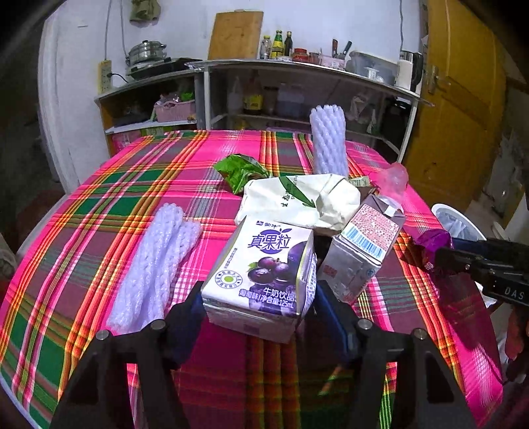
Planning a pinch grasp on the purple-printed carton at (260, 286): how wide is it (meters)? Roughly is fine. 0.06 m
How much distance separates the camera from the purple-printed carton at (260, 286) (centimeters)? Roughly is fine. 10 cm
